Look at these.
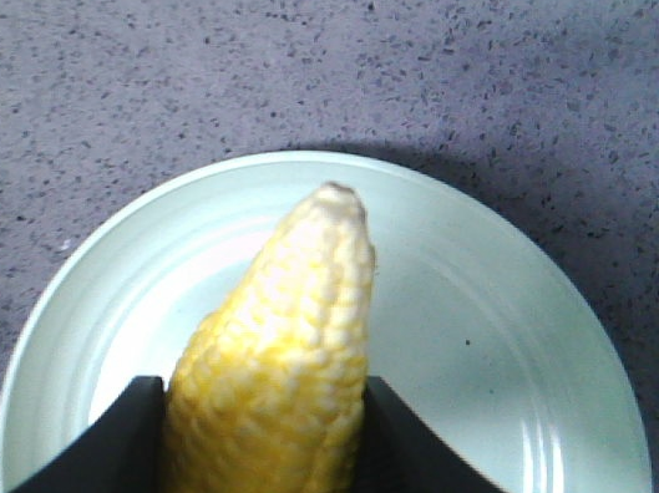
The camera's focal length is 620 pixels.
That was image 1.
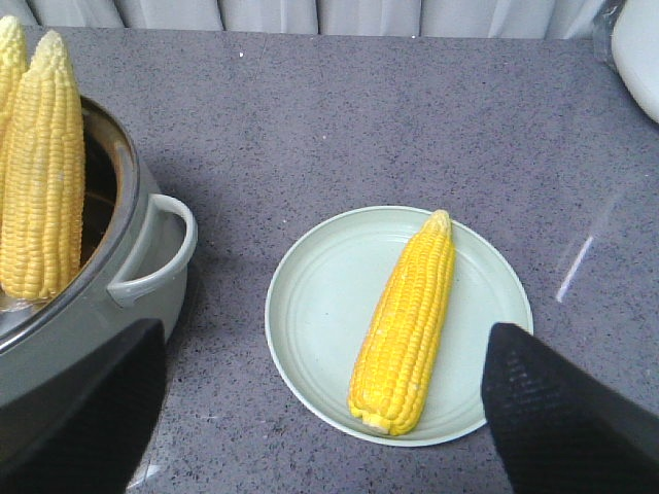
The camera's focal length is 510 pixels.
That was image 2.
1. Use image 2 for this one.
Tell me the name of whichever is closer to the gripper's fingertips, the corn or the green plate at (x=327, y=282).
the corn
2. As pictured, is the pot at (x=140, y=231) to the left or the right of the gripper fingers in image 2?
left
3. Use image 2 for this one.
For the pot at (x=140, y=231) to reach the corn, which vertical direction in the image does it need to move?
down
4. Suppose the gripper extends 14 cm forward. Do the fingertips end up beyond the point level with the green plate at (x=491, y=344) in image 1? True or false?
true
